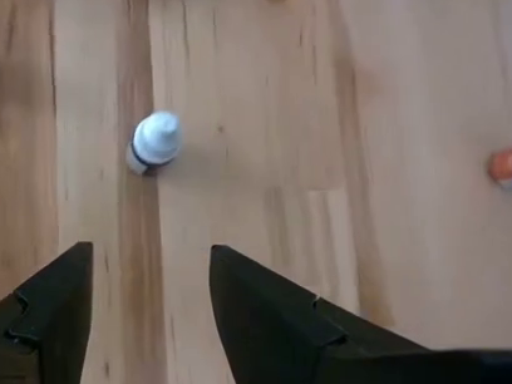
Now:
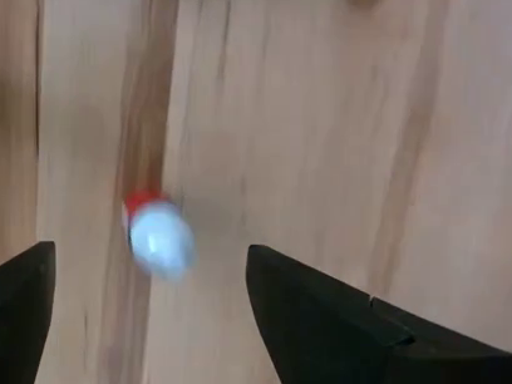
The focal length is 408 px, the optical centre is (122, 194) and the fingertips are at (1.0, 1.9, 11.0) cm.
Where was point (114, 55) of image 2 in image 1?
[107, 45]
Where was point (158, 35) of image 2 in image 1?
[137, 29]
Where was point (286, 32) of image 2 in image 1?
[228, 19]
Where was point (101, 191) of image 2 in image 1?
[106, 137]
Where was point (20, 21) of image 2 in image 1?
[38, 30]
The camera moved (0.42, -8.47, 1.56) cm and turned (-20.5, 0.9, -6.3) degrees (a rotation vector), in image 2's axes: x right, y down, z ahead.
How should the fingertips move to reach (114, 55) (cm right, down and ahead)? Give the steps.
In image 1: (107, 45)
Lens distortion: small
Without the rotation = (107, 45) rotated by (20.5, -0.9, 6.3) degrees = (126, -156)
Shift in y = -156 - 55 = -211 px
Pixels from centre = -156 - 194 = -350 px
Depth = (focal length * move down - pixels from centre * move ahead) / shift = (408 * (-8.47) - (-350) * 1.56) / (-211) = (-3455.76 - (-546)) / (-211) = -2909.76 / (-211) = 13.8 cm
Right of the camera = (x - centre x) * depth / focal length = (114 - 122) * 13.8 / 408 = -0.3 cm
Down from the camera = (y - centre y) * depth / focal length = (55 - 194) * 13.8 / 408 = -4.7 cm
From the fingertips = (right, down, depth) - fingertips = (-0.3, -4.7, 13.8) - (1.0, 1.9, 11.0) = (-1.3, -6.6, 2.8) cm
If I closed now, would that point be between the fingertips? no
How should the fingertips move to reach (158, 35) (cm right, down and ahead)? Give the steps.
In image 1: (137, 29)
Lens distortion: small
Without the rotation = (137, 29) rotated by (20.5, -0.9, 6.3) degrees = (166, -176)
Shift in y = -176 - 35 = -211 px
Pixels from centre = -176 - 194 = -370 px
Depth = (focal length * move down - pixels from centre * move ahead) / shift = (408 * (-8.47) - (-370) * 1.56) / (-211) = (-3455.76 - (-577.2)) / (-211) = -2878.56 / (-211) = 13.6 cm
Right of the camera = (x - centre x) * depth / focal length = (158 - 122) * 13.6 / 408 = 1.2 cm
Down from the camera = (y - centre y) * depth / focal length = (35 - 194) * 13.6 / 408 = -5.3 cm
From the fingertips = (right, down, depth) - fingertips = (1.2, -5.3, 13.6) - (1.0, 1.9, 11.0) = (0.2, -7.2, 2.6) cm
If I closed now, would that point be between the fingertips? no
